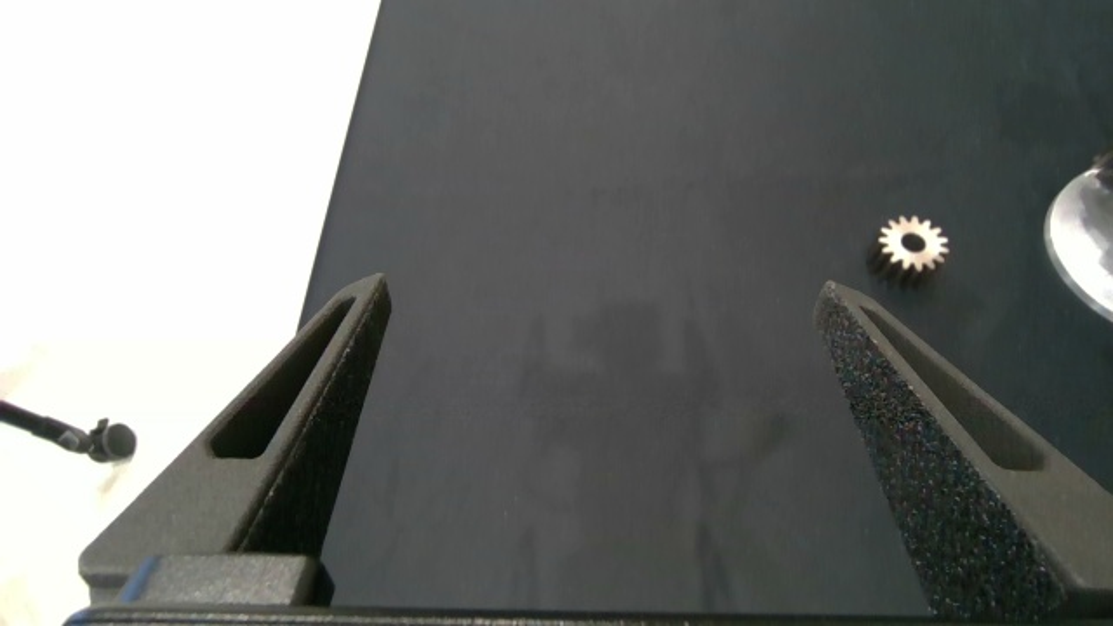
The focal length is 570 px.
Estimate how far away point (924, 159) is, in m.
0.431
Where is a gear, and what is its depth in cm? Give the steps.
Pixel: (910, 251)
Edges: (894, 281), (924, 222)
Size in pixels = √((924 − 894)² + (281 − 222)²) = 66 px
Physical size ≈ 4.4 cm
Depth = focal length × physical size ÷ size in pixels = 570 × 4.4 ÷ 66 = 38.0 cm
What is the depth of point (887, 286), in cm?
38.9
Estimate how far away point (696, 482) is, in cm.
34.9
